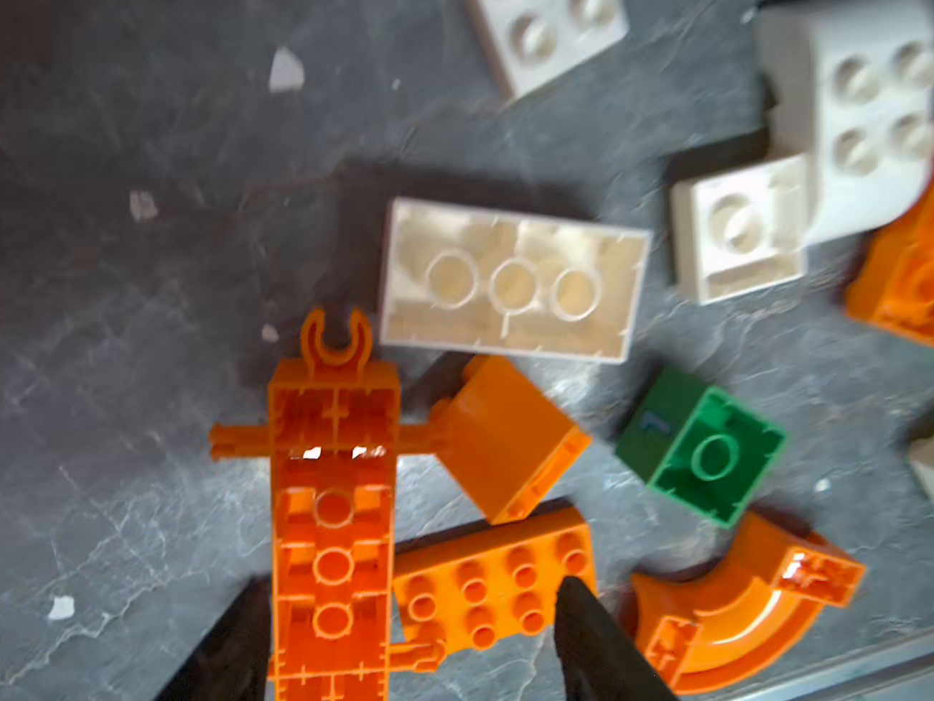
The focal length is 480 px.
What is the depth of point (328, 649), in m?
0.135
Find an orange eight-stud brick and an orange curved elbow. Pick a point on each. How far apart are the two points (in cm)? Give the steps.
Orange eight-stud brick: pixel (491, 595), depth ~ 15.4 cm
Orange curved elbow: pixel (737, 619), depth ~ 16.3 cm
Gap across the image ~ 8.6 cm
Depth gap = 16.3 - 15.4 = 0.9 cm
Straight-line distance = sqrt(gap across the image**2 + depth gap**2) = sqrt(8.6**2 + 0.9**2) = 8.6 cm
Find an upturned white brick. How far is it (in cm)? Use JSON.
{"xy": [512, 280], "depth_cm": 11.9}
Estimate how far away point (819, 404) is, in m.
0.163
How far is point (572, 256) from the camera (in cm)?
11.9
